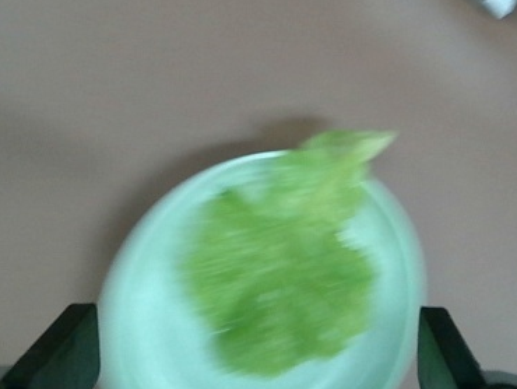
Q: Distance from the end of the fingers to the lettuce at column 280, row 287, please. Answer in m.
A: 0.165m
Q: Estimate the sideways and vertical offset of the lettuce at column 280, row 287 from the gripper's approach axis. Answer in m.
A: right 0.003m and down 0.045m
